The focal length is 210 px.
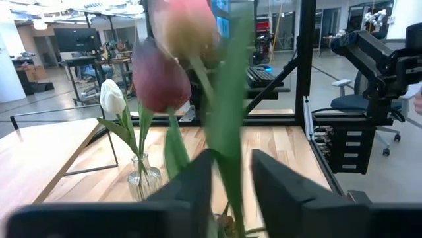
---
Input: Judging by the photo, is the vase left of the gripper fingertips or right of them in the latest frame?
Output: left
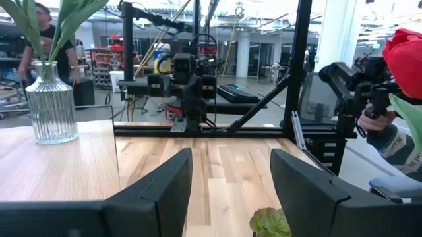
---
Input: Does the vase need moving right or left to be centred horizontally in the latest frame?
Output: right
